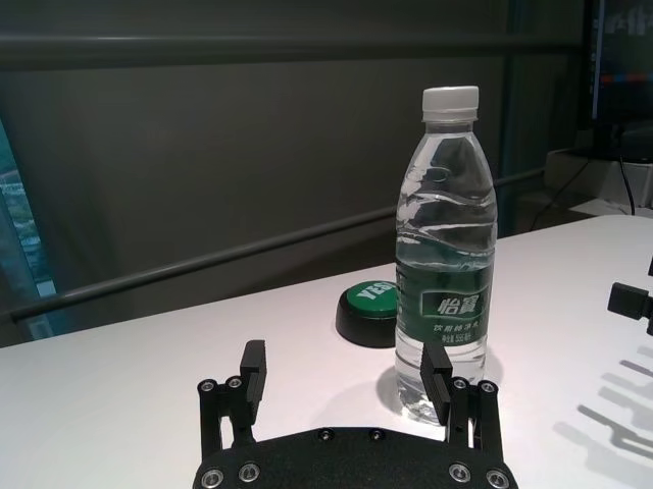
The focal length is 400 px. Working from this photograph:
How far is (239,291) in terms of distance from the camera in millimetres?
1027

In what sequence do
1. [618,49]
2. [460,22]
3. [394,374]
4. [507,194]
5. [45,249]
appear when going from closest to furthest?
[394,374] → [45,249] → [618,49] → [460,22] → [507,194]

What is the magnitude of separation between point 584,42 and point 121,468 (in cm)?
109.0

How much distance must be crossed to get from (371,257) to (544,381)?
2.890 feet

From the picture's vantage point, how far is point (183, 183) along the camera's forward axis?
87.5 cm

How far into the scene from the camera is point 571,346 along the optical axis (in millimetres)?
362

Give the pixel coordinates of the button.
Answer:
(370, 305)

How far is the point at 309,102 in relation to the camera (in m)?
0.96

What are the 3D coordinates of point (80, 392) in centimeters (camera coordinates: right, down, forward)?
(-21.4, 13.2, 34.9)

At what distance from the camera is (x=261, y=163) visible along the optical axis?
3.108 feet

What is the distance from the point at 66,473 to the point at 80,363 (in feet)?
0.46

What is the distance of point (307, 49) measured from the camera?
735 millimetres

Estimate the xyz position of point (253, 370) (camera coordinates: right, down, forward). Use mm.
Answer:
(-27, 49, 154)

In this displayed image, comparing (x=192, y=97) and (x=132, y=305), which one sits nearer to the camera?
(x=192, y=97)

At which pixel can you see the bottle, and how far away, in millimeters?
[446, 255], 245 millimeters

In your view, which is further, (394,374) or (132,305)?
(132,305)

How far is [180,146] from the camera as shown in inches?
33.43

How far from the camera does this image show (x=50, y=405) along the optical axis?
335mm

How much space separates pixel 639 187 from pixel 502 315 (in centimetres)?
82.7
